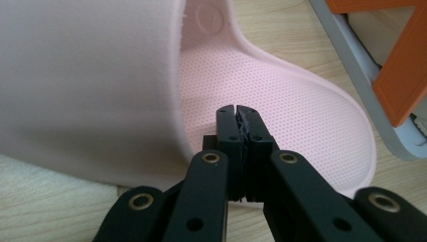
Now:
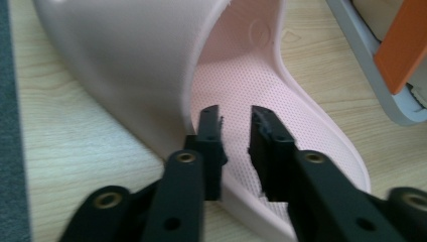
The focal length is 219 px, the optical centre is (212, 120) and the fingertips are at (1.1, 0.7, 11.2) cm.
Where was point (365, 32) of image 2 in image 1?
[362, 55]
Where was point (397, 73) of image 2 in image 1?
[399, 103]
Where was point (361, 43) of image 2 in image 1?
[358, 68]
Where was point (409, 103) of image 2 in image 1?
[412, 136]
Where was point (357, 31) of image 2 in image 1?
[353, 54]
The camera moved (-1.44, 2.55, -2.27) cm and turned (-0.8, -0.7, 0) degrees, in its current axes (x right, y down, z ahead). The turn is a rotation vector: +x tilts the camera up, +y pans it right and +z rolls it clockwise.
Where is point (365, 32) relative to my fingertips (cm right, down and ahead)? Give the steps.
In image 1: (362, 55)
Lens distortion: small
Corrected for the turn = (362, 55) rotated by (0.8, 0.7, 0) degrees = (367, 51)
Shift in y = 51 - 32 = 19 px
Pixels from centre = 51 - 120 = -69 px
Depth = (focal length * move down - pixels from centre * move ahead) / shift = (219 * 2.55 - (-69) * (-2.27)) / 19 = (558.45 - 156.63) / 19 = 401.82 / 19 = 21.1 cm
Right of the camera ≈ 14.9 cm
Down from the camera ≈ -8.6 cm
Offset = (right, down, depth) - fingertips = (14.9, -8.6, 21.1) - (1.1, 0.7, 11.2) = (13.8, -9.3, 9.9) cm
If I closed now, would that point be between the fingertips? no
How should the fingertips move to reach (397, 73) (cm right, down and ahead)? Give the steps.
In image 1: (399, 103)
Lens distortion: small
Corrected for the turn = (399, 103) rotated by (0.8, 0.7, 0) degrees = (404, 100)
Shift in y = 100 - 73 = 27 px
Pixels from centre = 100 - 120 = -20 px
Depth = (focal length * move down - pixels from centre * move ahead) / shift = (219 * 2.55 - (-20) * (-2.27)) / 27 = (558.45 - 45.4) / 27 = 513.05 / 27 = 19.0 cm
Right of the camera ≈ 16.3 cm
Down from the camera ≈ -4.2 cm
Offset = (right, down, depth) - fingertips = (16.3, -4.2, 19.0) - (1.1, 0.7, 11.2) = (15.2, -4.9, 7.8) cm
If I closed now, would that point be between the fingertips? no
